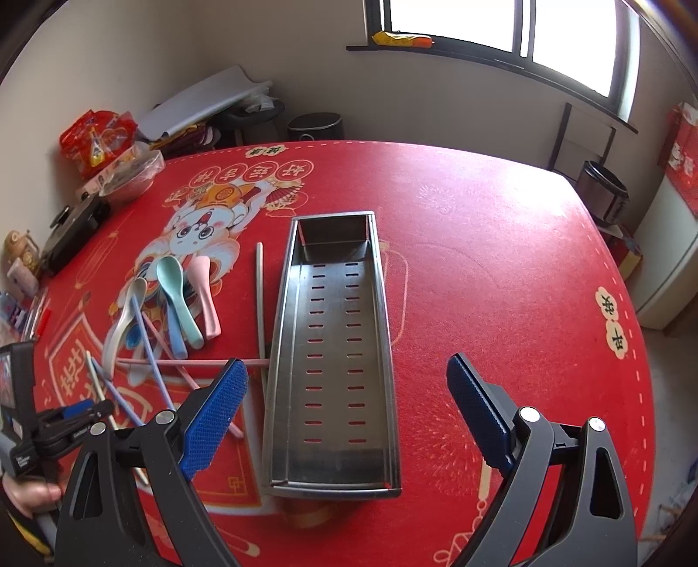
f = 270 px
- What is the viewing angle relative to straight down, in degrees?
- 37 degrees
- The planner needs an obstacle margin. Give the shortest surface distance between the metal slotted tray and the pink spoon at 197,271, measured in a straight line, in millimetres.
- 73 mm
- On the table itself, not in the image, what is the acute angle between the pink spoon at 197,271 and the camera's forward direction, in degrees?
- 21 degrees
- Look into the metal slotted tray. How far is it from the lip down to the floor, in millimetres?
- 40 mm
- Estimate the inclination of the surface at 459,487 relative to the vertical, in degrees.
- 90 degrees
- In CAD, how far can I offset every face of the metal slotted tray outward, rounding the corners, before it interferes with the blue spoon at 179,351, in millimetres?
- 111 mm
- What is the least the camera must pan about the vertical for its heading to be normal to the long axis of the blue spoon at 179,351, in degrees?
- 63 degrees
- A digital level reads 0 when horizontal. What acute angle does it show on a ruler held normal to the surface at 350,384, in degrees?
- 89 degrees
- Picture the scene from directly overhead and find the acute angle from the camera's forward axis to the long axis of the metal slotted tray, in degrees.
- 3 degrees
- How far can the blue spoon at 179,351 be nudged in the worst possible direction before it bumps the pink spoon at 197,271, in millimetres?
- 27 mm
